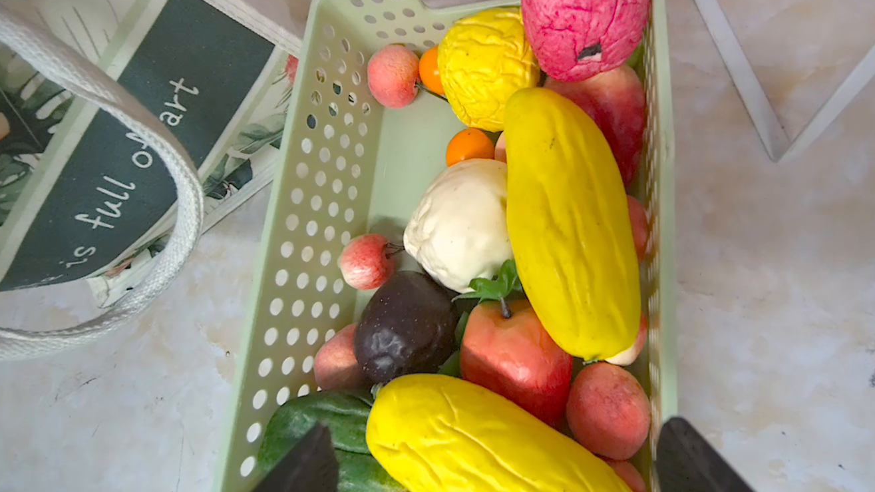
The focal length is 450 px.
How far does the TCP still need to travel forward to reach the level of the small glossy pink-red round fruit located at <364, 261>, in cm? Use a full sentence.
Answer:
The along-axis distance from the fingertips to the small glossy pink-red round fruit located at <364, 261> works out to 17.0 cm.
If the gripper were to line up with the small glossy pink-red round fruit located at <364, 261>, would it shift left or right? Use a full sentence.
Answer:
Horizontally, the small glossy pink-red round fruit located at <364, 261> is offset from the gripper to the left.
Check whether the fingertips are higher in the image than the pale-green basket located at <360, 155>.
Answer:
Nope.
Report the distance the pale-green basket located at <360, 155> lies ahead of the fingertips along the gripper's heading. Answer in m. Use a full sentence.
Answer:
For the fingertips to be even with the pale-green basket located at <360, 155>, the arm must advance 0.233 m.
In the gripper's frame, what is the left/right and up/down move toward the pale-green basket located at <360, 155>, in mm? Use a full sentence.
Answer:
Aligning the claw with the pale-green basket located at <360, 155> in the end effector's frame takes 92 mm left and 35 mm down.
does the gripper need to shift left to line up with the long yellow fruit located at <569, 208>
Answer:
nope
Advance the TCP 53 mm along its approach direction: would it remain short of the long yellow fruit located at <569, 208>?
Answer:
yep
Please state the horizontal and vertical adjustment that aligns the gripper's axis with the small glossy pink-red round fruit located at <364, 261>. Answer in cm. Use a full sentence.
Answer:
Aligning the claw with the small glossy pink-red round fruit located at <364, 261> in the end effector's frame takes 7.9 cm left and 7.6 cm down.
